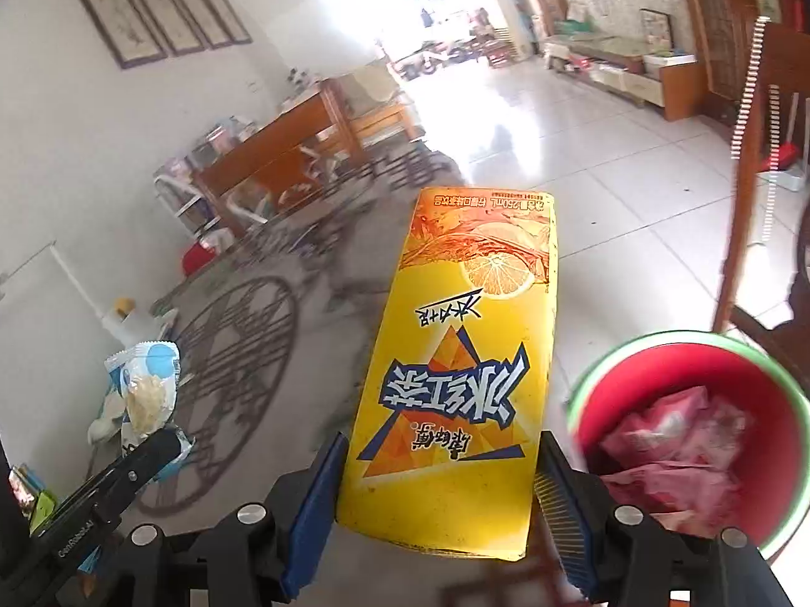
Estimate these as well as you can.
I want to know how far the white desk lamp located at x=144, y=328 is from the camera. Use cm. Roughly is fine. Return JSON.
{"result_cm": 63}
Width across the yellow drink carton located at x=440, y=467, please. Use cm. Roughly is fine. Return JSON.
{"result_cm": 5}
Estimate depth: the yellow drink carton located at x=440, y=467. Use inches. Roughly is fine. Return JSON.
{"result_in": 4}
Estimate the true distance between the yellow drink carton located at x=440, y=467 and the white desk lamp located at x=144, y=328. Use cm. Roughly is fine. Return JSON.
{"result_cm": 82}
